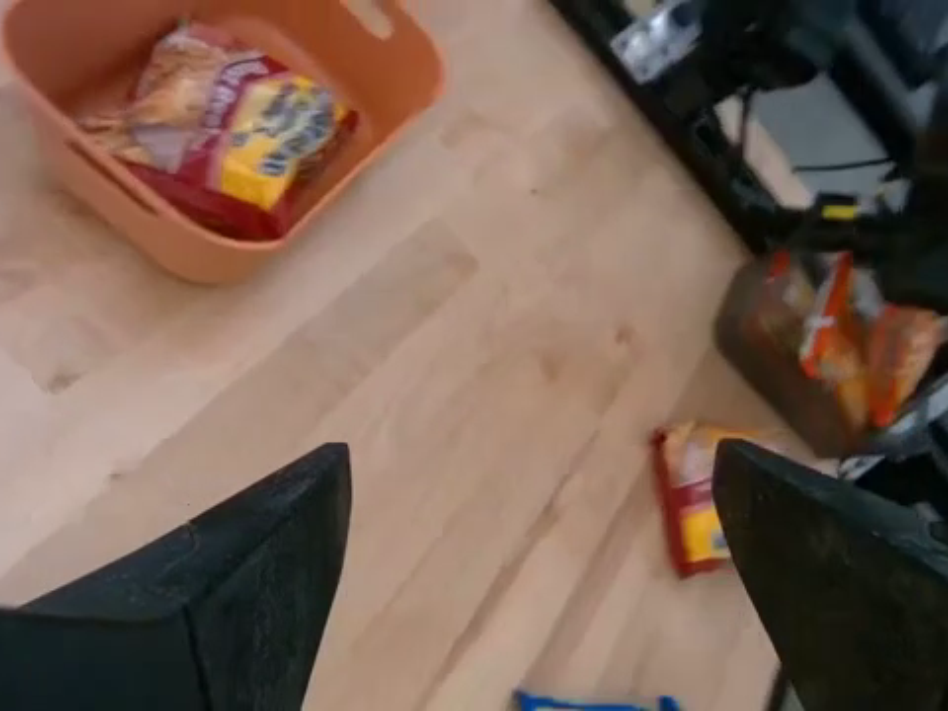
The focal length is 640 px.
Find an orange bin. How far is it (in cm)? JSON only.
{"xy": [76, 40], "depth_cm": 29.6}
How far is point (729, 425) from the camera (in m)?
0.55
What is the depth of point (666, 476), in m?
0.46
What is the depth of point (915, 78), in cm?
85.4
